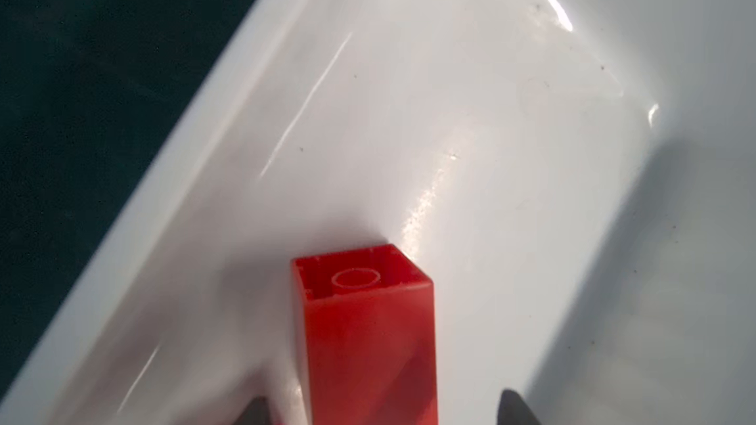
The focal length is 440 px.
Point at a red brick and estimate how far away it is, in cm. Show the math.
Position in the image: (358, 342)
Opposite edges: (304, 362), (435, 346)
Apparent span = sqrt((435 - 304)^2 + (362 - 346)^2) = 132 px
Actual span: about 3.2 cm
Depth = focal length * actual span / apparent span = 440 * 3.2 / 132 = 10.7 cm
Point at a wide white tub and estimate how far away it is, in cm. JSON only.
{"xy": [578, 69], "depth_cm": 14.7}
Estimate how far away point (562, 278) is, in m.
0.157
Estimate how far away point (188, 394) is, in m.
0.120
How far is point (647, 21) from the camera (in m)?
0.133
